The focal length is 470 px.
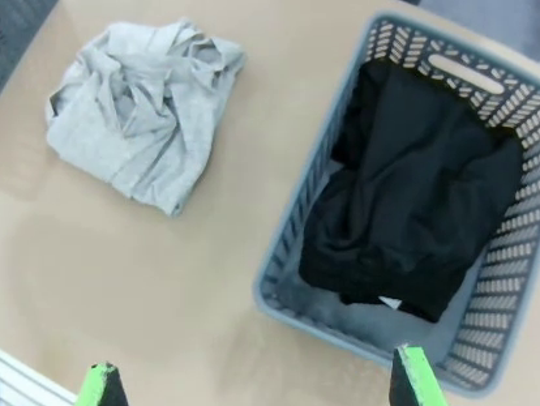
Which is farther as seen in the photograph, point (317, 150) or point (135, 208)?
point (135, 208)

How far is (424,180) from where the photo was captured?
394mm

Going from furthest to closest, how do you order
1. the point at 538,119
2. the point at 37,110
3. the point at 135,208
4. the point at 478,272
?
the point at 37,110 → the point at 135,208 → the point at 478,272 → the point at 538,119

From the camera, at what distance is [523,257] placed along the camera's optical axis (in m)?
0.39

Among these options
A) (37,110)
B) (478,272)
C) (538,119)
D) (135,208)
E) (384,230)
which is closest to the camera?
(384,230)

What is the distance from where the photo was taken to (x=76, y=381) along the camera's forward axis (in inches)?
18.99

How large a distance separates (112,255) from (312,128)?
0.26 meters

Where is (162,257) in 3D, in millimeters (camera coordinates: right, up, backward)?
(-117, -58, -508)

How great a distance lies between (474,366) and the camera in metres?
0.39

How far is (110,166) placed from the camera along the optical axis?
49.6 centimetres

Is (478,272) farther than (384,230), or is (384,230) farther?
(478,272)

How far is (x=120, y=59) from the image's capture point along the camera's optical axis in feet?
1.68

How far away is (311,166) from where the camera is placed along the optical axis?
393 mm

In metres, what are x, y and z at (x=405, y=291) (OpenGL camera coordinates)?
(0.122, -0.078, -0.413)

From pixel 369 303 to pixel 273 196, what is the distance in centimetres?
15.4

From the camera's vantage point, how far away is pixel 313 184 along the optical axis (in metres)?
0.45

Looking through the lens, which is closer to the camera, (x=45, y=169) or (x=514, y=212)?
(x=514, y=212)

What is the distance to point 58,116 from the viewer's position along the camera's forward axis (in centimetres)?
52.1

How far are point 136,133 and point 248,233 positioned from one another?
162 mm

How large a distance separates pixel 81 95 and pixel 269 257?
29.2cm

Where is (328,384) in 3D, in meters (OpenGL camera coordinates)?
(0.061, -0.188, -0.470)

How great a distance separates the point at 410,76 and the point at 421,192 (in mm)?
121

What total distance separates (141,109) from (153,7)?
0.609 ft
